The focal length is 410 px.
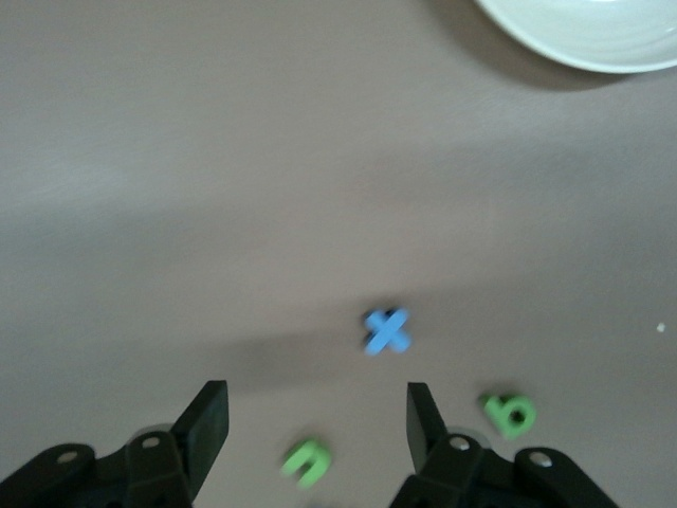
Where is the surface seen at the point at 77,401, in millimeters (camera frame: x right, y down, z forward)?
(-157, 85, 241)

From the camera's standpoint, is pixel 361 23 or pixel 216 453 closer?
pixel 216 453

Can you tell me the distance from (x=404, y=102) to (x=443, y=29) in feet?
0.133

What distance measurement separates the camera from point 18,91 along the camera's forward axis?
205 mm

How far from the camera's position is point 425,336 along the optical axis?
0.799ft

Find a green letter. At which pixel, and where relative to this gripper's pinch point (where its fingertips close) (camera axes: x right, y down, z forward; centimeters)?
(307, 459), offset (-1.1, 6.1, 8.6)

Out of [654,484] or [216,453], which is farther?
[654,484]

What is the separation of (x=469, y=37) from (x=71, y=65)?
0.662ft

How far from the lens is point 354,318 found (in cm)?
23.9

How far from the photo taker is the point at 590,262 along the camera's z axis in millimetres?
239

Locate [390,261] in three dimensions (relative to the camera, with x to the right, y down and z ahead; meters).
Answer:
(0.028, 0.002, 0.233)

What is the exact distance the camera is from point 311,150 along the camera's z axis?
218mm

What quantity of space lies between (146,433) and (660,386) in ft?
0.976

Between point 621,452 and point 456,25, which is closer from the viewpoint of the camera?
point 456,25

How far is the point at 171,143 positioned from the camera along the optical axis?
0.213 metres

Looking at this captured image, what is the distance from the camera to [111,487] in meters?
0.102

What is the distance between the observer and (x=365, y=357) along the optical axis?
245 millimetres

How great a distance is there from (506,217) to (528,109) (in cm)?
5.9
